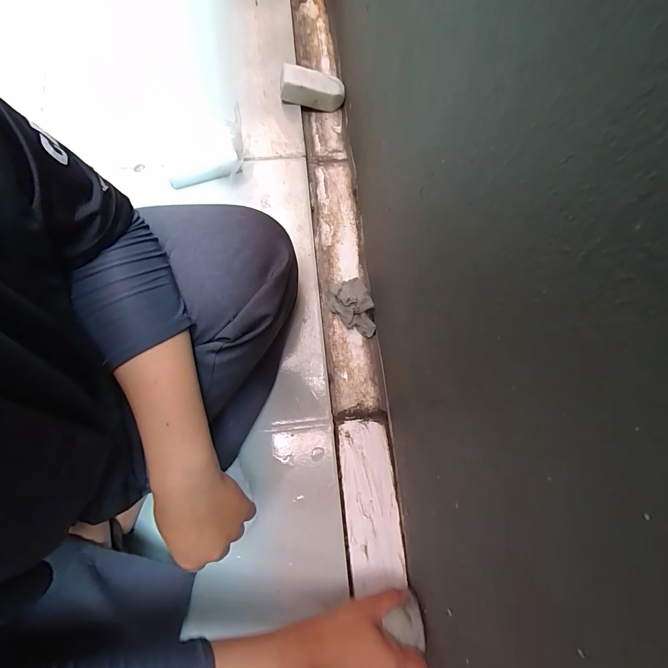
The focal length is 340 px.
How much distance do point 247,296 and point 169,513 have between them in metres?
0.195

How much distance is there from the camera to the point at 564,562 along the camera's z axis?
1.205ft

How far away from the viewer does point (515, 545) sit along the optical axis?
389mm

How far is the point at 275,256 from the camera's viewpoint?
354 millimetres

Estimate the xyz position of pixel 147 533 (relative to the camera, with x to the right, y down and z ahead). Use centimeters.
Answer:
(-22.2, 23.6, 41.9)

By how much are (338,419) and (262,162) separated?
0.393 metres

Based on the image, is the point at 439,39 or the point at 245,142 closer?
the point at 439,39

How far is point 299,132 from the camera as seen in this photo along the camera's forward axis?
52.4 cm

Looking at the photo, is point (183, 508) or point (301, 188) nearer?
point (183, 508)

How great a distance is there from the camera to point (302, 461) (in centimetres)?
44.4

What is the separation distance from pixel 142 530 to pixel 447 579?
0.359 metres

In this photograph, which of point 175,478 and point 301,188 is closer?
point 175,478

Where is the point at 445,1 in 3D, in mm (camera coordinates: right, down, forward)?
(108, -323, 320)

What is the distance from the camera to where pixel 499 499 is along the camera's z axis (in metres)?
0.411

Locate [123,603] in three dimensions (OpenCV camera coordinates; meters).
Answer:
(-0.200, 0.255, 0.337)

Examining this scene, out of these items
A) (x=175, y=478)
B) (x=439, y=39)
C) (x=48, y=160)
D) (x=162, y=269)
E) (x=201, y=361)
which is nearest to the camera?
(x=48, y=160)

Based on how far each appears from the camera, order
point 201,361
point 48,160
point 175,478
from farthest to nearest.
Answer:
point 201,361
point 175,478
point 48,160

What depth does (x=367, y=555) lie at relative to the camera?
0.431 m

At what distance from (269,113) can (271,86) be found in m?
0.037

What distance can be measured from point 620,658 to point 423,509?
0.207m

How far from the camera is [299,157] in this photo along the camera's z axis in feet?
1.680

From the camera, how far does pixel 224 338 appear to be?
339 millimetres

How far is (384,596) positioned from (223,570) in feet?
0.605
